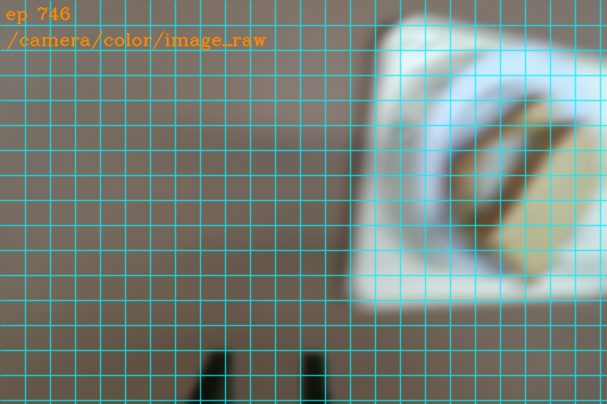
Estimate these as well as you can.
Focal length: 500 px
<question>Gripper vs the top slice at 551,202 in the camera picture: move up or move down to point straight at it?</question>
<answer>Up.</answer>
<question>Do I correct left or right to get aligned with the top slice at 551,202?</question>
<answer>Right.</answer>
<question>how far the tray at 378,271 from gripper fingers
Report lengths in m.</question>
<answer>0.327 meters.</answer>
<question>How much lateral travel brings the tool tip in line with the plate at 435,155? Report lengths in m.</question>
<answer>Right by 0.142 meters.</answer>
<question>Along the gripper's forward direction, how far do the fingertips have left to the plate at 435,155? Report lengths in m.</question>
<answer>0.324 meters.</answer>
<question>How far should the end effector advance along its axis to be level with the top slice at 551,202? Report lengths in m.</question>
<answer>0.329 meters.</answer>
